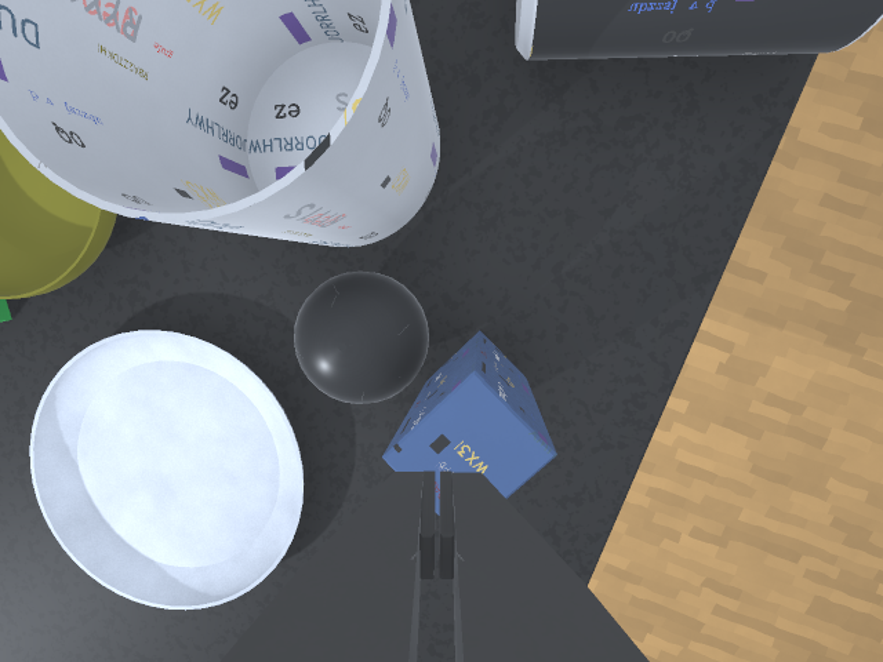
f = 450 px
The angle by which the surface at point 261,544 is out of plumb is 68 deg.
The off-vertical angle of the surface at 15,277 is 51 deg.
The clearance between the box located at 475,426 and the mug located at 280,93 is 5.9cm.
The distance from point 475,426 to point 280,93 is 18.1cm.
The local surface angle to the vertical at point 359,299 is 50 deg.
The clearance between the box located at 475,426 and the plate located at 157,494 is 6.8cm.
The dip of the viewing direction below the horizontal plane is 81 deg.
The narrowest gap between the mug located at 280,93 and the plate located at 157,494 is 6.5cm.
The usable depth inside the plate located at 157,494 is 1.0cm.
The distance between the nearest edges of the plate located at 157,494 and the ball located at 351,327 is 3.2cm.
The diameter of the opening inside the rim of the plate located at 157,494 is 14.3cm.
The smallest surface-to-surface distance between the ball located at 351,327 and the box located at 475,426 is 0.6cm.
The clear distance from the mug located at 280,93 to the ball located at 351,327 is 1.3cm.
